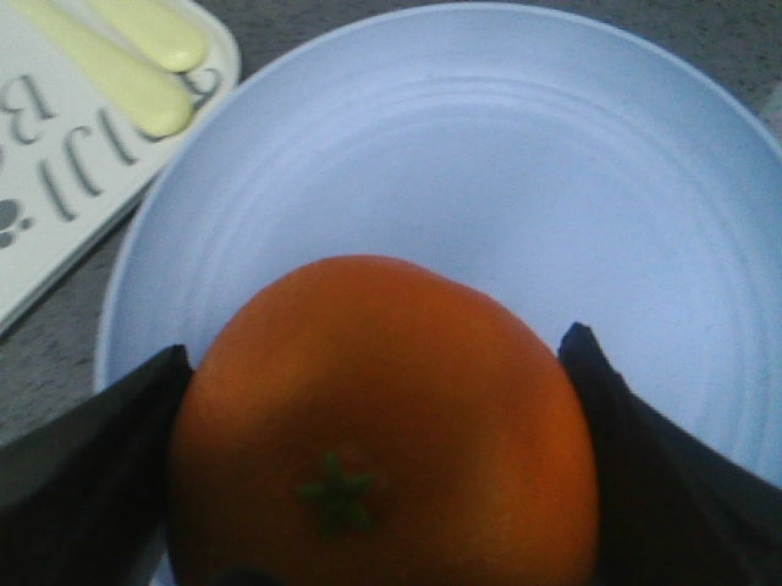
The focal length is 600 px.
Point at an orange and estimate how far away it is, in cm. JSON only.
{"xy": [379, 430], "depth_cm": 8.0}
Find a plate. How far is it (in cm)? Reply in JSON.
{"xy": [528, 151], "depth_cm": 22.0}
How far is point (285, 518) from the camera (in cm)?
7.7
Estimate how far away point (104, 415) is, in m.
0.08
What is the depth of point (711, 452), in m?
0.08
